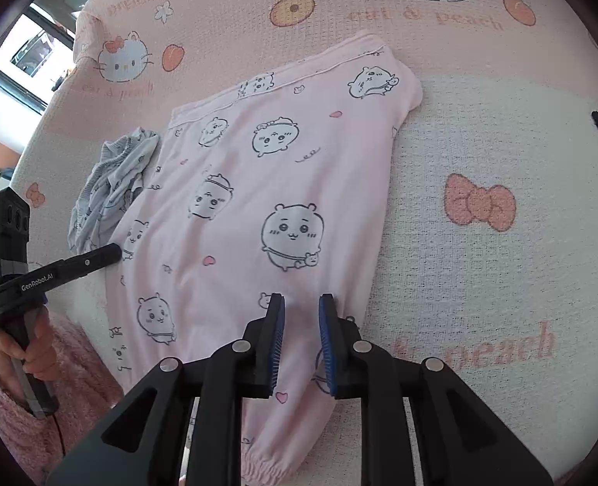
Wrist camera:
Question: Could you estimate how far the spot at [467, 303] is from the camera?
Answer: approximately 4.1in

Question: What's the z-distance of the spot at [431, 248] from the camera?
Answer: approximately 4.7in

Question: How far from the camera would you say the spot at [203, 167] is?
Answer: approximately 8.3in

